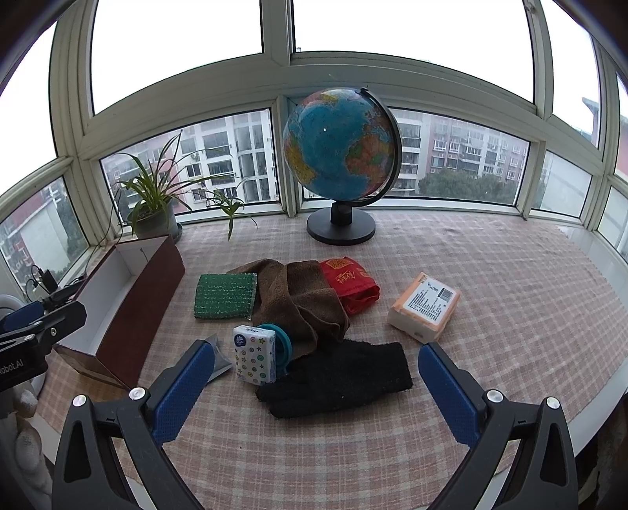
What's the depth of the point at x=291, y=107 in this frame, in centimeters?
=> 48.7
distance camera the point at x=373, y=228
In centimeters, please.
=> 57.9
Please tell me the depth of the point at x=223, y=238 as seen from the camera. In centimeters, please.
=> 60.5
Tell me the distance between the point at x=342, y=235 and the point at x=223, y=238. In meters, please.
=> 0.308
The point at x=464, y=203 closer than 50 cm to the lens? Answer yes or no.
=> no
